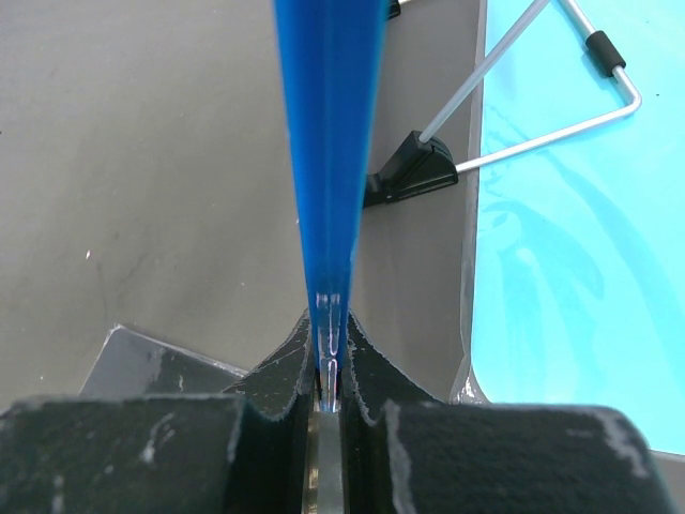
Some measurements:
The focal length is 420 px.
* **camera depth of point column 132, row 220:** 0.308 metres
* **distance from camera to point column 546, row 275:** 0.208 metres
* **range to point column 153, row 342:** 0.263 metres
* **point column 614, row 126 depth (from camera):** 0.224 metres
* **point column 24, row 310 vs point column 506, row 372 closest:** Point column 506, row 372
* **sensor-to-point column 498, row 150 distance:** 0.239 metres
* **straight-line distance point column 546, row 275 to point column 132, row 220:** 0.279 metres
